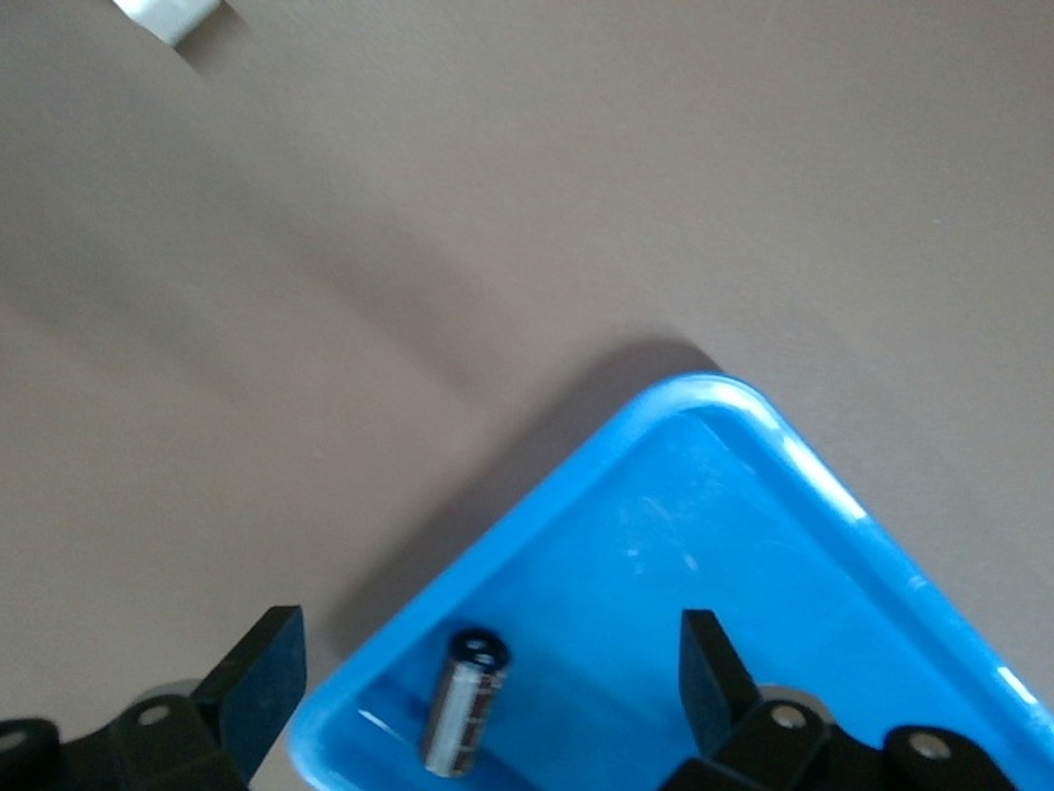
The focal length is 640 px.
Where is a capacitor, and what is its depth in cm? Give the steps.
Location: (478, 655)
Edge pixels: (434, 694), (490, 710)
Size in pixels = sqrt((490 - 434)^2 + (710 - 694)^2) = 58 px
Actual size: about 2.5 cm
Distance from the camera = focal length * actual size / size in pixels = 640 * 2.5 / 58 = 27.6 cm
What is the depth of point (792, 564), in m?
0.297
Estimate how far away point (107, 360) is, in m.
0.256
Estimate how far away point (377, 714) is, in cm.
30.7
